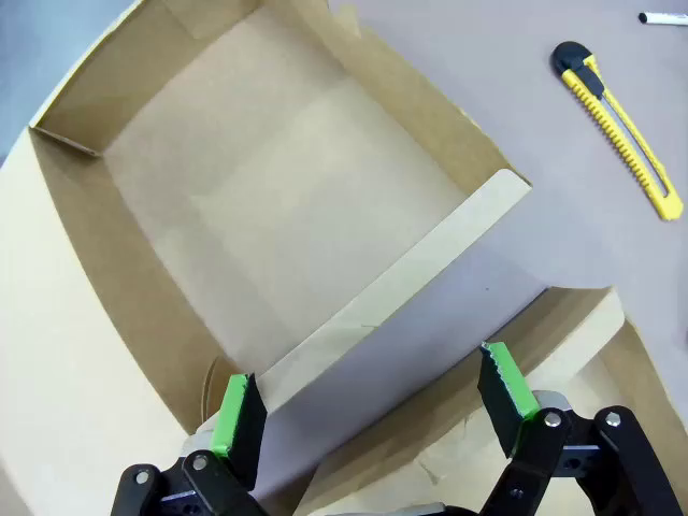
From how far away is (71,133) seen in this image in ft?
0.74

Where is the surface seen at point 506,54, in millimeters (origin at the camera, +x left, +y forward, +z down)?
(-118, 237, -152)

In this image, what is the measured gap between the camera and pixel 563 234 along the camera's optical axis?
0.744 feet

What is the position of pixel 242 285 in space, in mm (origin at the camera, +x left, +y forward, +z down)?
(67, 250, 14)

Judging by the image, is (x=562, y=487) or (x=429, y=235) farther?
(x=562, y=487)

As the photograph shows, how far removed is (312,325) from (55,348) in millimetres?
158

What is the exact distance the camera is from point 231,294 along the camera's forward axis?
0.25 m

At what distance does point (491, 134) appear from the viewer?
0.24 metres

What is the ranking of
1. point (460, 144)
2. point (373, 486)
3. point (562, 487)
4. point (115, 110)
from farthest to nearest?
point (115, 110) > point (562, 487) > point (460, 144) > point (373, 486)

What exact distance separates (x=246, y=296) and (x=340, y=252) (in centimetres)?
6.8

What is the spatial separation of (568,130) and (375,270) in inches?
6.59

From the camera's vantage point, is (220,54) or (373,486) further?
(220,54)

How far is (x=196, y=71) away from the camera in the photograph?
0.868ft

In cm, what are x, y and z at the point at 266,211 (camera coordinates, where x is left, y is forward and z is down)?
(5.1, 25.1, -3.5)

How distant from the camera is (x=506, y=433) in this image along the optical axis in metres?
0.11

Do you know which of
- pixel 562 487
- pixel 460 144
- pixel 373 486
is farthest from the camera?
pixel 562 487

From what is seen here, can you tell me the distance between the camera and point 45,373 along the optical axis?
169 mm

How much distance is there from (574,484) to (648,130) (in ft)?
0.88

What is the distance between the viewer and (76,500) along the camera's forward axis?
16.1 cm

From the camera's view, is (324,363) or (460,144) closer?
(324,363)

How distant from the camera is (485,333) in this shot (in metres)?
0.23

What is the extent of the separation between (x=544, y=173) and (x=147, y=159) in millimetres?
285

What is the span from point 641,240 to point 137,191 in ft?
1.22
